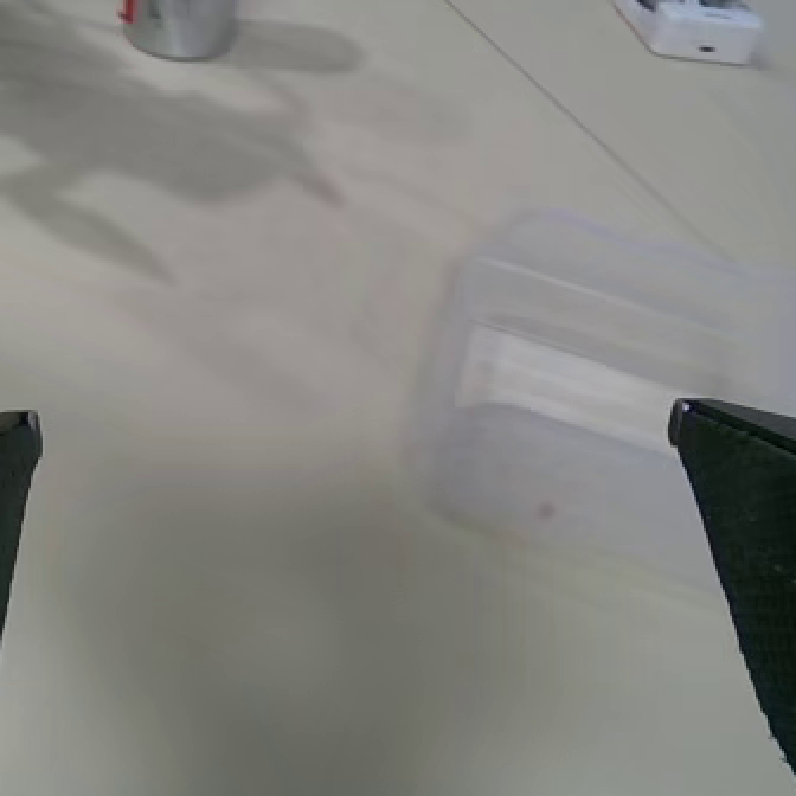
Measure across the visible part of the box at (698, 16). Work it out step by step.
Actual span ≈ 8.0 cm
Opposite edges: (617, 6), (761, 24)
Span in the image = √((761 − 617)² + (24 − 6)²) = 145 px
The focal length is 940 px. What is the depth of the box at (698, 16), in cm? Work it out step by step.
Distance from the camera = focal length × actual span ÷ span in the image = 940 × 8.0 ÷ 145 = 51.9 cm
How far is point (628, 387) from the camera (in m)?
0.318
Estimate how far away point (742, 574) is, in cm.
8.8
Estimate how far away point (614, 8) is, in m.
0.569
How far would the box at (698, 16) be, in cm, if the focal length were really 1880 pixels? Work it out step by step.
Distance from the camera = focal length × actual span ÷ span in the image = 1880 × 8.0 ÷ 145 = 103.7 cm
